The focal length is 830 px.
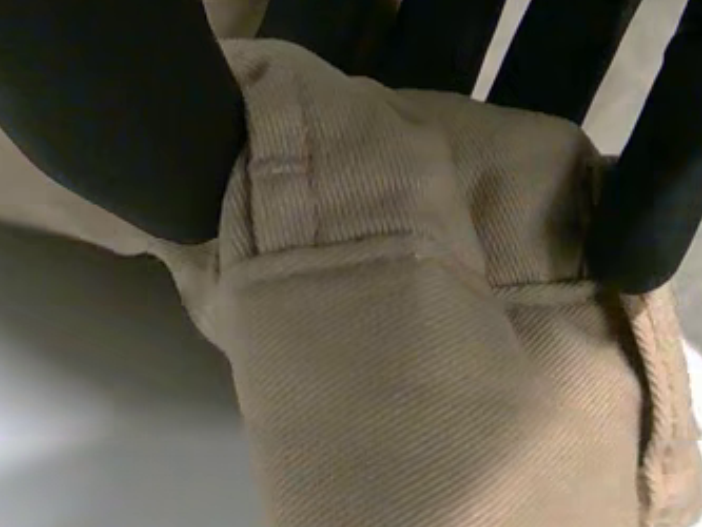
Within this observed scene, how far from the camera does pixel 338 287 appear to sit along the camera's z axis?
0.350 feet

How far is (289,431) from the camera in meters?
0.11

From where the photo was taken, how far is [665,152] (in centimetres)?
12.1

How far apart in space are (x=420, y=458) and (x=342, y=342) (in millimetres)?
17

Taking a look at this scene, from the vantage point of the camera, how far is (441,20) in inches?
6.05

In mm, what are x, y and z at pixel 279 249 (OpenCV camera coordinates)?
(-9, -2, 106)

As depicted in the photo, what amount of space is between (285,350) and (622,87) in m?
0.56

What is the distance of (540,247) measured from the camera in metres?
0.12

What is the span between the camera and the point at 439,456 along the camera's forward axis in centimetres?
10.3

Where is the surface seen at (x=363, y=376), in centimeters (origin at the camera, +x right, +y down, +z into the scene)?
(0.2, 1.4, 10.5)

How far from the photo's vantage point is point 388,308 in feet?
0.35

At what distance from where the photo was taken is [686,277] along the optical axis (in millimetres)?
601

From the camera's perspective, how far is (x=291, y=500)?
0.348 feet

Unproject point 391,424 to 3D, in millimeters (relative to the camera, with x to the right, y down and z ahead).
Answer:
(5, 20, 104)
